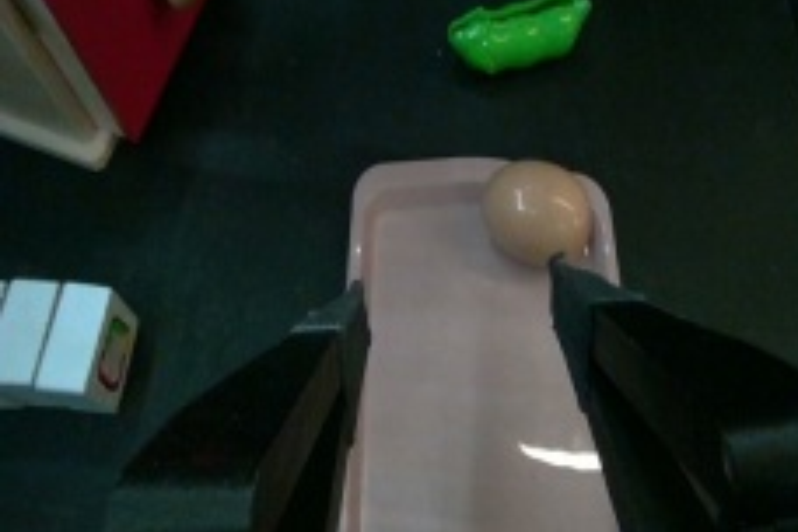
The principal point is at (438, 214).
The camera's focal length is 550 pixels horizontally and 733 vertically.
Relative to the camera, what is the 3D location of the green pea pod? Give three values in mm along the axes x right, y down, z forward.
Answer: [67, -89, 350]
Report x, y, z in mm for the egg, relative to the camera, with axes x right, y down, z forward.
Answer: [50, -1, 287]
